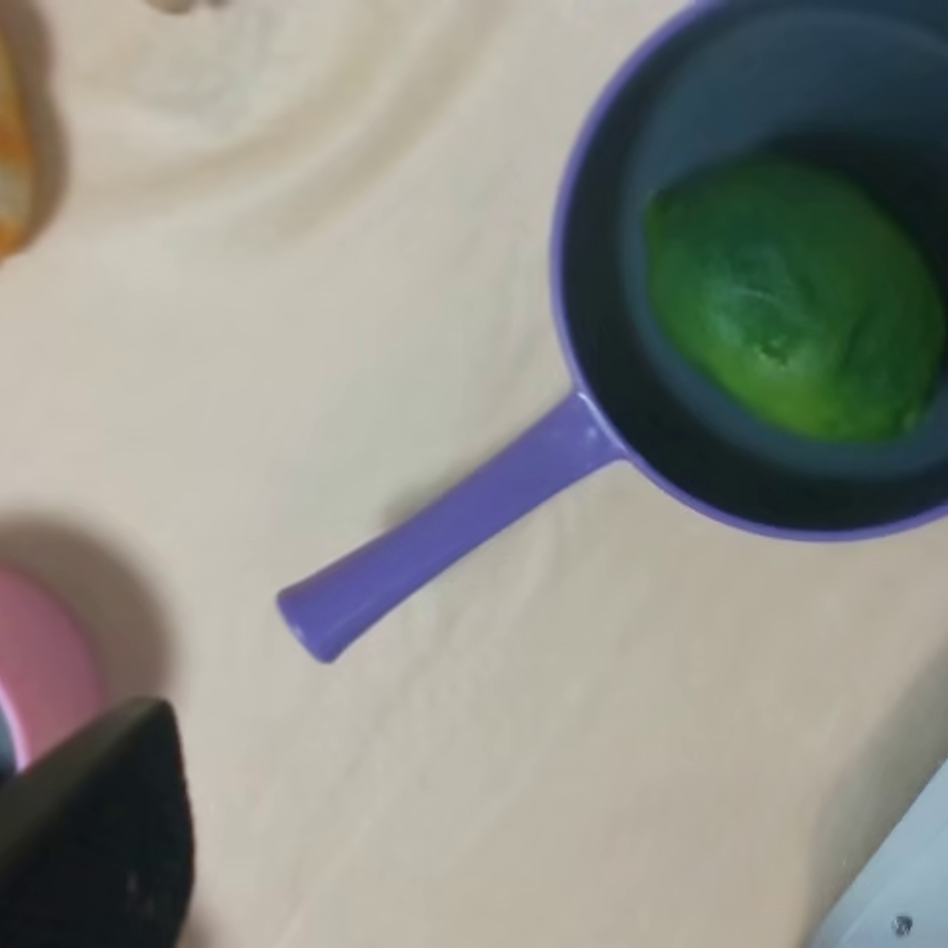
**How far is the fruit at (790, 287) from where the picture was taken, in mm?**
276 mm

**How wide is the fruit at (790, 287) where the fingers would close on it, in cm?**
5.6 cm

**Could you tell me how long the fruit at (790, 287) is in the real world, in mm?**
89 mm

